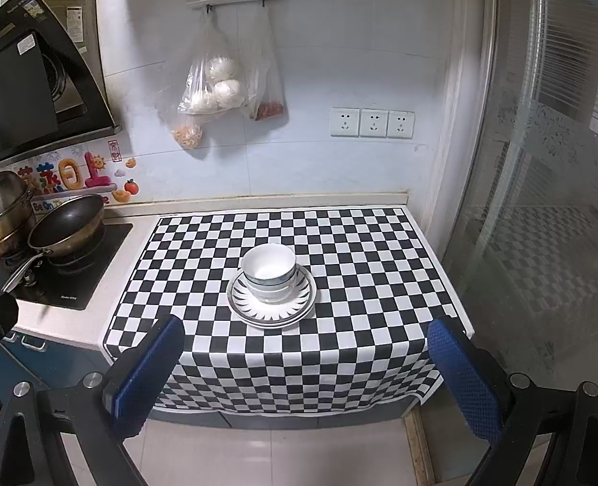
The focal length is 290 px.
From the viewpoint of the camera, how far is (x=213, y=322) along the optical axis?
2.263ft

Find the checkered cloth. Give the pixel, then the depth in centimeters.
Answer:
(355,252), 88.7 centimeters

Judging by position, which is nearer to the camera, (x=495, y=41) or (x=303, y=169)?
(x=495, y=41)

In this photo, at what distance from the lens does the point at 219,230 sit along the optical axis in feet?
3.200

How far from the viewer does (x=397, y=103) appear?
878 mm

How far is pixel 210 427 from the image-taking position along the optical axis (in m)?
1.147

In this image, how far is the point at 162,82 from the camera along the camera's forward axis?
2.570 ft

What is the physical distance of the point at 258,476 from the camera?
0.977 metres

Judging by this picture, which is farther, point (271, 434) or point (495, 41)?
point (271, 434)

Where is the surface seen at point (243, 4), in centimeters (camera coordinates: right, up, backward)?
(-17.6, 71.6, -65.5)

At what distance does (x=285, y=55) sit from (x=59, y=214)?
1.022 meters

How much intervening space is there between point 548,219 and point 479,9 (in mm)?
617

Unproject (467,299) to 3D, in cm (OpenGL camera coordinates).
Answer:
(59.8, -20.5, -90.9)

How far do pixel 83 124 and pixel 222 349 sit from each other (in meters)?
0.872

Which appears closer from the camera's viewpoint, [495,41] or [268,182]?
[495,41]

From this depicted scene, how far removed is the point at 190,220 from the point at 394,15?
1.007 meters

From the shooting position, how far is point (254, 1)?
653 millimetres

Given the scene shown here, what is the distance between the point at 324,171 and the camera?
3.355 feet
